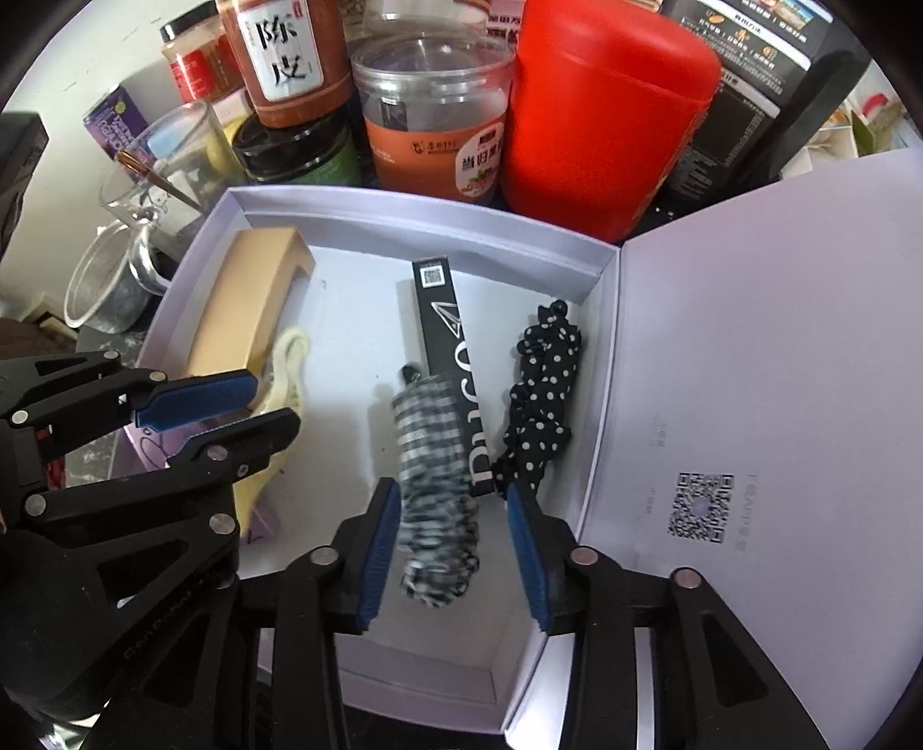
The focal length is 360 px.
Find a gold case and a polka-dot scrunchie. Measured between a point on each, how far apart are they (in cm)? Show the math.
Gold case: at (247, 306), depth ≈ 15.3 cm
Polka-dot scrunchie: at (543, 393), depth ≈ 15.8 cm
Gap across the image ≈ 15.0 cm
Depth gap = 15.8 - 15.3 = 0.5 cm
Straight-line distance = sqrt(gap across the image^2 + depth gap^2) = sqrt(15.0^2 + 0.5^2) = 15.0 cm
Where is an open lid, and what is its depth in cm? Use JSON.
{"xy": [750, 404], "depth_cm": 7.3}
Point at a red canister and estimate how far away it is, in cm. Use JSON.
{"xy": [606, 116], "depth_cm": 11.1}
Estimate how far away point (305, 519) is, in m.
0.166
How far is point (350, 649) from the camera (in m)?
0.140
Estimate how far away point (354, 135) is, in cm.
17.4
